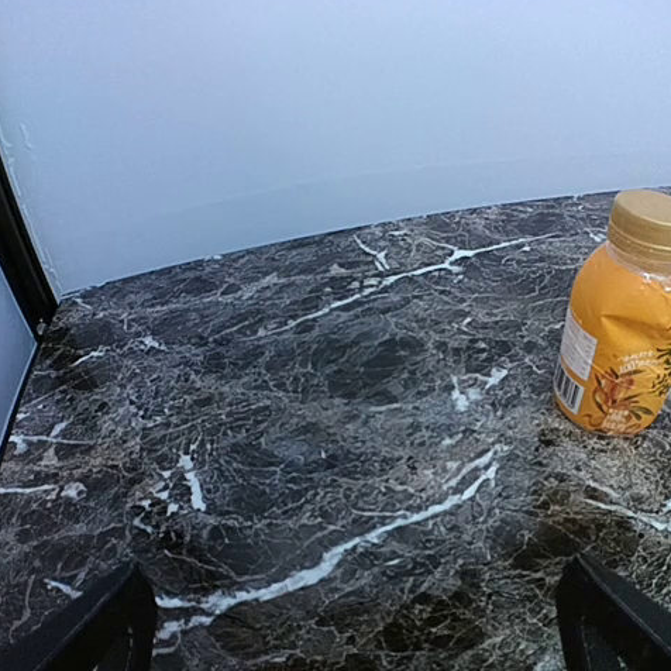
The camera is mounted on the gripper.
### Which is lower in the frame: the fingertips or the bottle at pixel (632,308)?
The fingertips are lower in the frame.

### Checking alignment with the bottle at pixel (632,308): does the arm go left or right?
Horizontally, the bottle at pixel (632,308) is offset from the gripper to the right.

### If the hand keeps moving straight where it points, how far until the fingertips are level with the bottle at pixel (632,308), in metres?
Looking down the gripper's axis, the fingertips are behind the bottle at pixel (632,308) by 0.109 metres.

